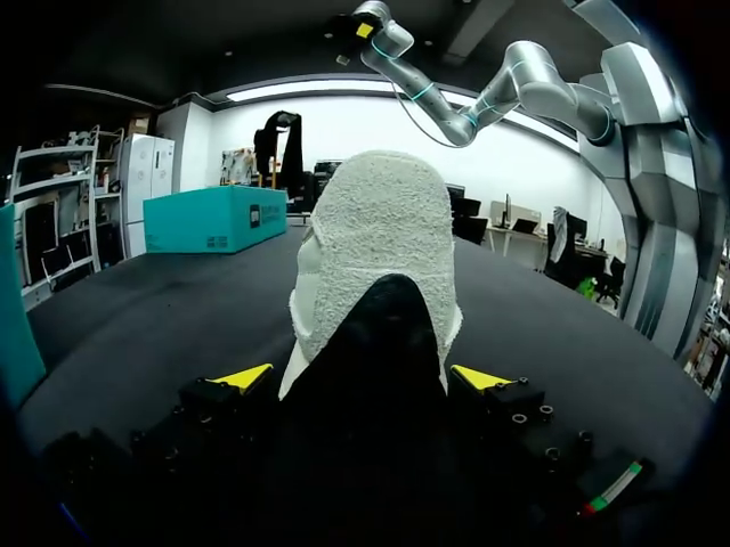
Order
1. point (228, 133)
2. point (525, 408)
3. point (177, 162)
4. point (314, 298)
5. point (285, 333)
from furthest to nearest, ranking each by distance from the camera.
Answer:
point (228, 133), point (177, 162), point (285, 333), point (314, 298), point (525, 408)

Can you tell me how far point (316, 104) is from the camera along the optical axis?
2.679m

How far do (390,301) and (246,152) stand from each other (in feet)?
12.441

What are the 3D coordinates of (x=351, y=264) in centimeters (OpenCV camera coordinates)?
(-0.4, -0.5, 8.7)

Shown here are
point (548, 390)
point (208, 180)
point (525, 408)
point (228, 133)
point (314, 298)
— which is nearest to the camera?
point (525, 408)

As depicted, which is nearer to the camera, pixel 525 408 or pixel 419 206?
pixel 525 408

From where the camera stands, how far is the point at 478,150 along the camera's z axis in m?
2.809

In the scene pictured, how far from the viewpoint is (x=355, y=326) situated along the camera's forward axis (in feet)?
0.257

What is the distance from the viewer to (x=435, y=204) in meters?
0.091

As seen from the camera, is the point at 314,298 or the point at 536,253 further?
the point at 536,253

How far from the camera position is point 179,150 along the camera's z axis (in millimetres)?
2263

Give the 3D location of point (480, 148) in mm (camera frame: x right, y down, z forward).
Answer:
(1688, -1880, 2796)

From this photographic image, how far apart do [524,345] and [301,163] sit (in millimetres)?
2484

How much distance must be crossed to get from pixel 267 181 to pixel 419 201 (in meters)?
2.830

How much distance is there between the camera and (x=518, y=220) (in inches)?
105.15

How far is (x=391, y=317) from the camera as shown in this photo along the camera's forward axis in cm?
7.9

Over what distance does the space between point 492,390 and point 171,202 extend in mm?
613

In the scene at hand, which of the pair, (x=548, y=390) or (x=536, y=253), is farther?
(x=536, y=253)

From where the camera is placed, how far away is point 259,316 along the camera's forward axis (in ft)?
0.669

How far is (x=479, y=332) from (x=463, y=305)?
6.1 centimetres

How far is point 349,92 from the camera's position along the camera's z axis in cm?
261.5

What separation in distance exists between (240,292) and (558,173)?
15.227 feet

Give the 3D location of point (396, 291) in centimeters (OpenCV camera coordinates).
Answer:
(1.1, 0.4, 8.1)
